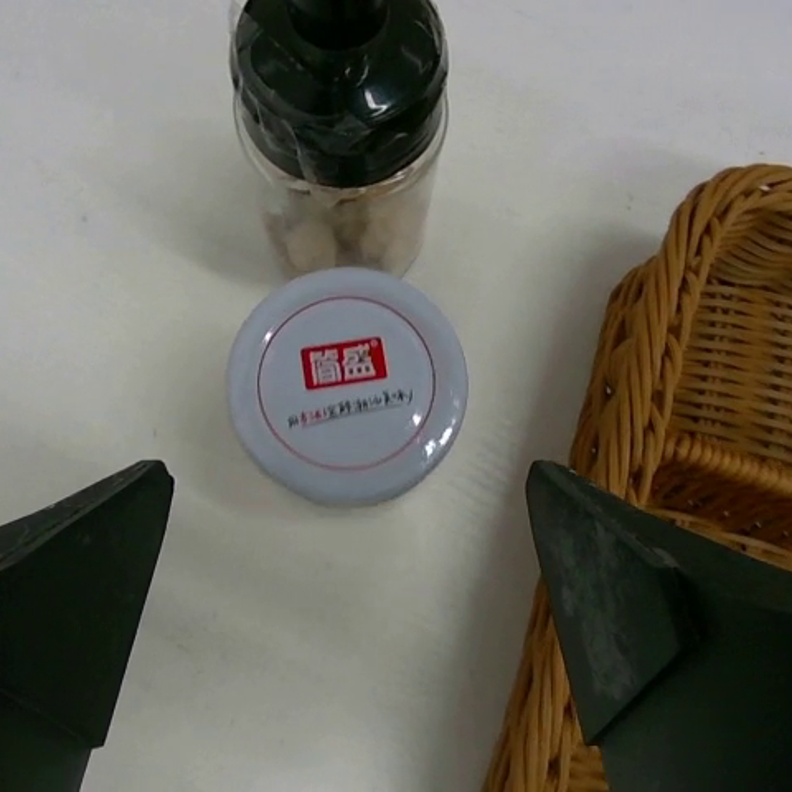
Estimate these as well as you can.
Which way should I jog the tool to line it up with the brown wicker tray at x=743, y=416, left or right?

Right.

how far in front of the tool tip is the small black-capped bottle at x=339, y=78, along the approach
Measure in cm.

7.6 centimetres.

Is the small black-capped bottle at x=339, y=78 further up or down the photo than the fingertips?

Up.

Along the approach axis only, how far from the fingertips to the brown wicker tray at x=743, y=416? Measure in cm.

7.1 centimetres.

